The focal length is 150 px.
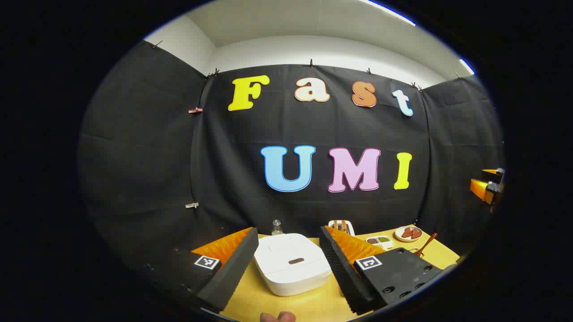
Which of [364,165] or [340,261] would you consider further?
[364,165]

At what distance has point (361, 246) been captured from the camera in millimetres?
85

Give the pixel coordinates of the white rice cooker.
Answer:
(291,264)

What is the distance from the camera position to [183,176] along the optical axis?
29.99 inches

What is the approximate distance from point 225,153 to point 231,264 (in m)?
0.875

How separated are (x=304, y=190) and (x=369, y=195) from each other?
438 millimetres

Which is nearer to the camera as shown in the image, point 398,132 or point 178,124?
point 178,124

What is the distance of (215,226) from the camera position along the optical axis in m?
0.859

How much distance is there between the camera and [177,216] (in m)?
0.650

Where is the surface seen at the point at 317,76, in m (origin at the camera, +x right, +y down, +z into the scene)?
(0.225, -0.722, 0.843)

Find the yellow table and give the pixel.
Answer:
[313,304]

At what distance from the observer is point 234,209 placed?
2.869 feet

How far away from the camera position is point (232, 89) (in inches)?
34.60

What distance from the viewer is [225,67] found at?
872mm

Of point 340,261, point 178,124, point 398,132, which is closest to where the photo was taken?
point 340,261

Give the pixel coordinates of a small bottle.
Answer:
(276, 227)

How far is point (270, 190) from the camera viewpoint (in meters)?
0.849

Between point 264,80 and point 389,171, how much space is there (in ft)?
3.721

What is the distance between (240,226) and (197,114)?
0.968m

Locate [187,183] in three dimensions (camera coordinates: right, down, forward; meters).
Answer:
(-0.664, 0.147, 0.786)
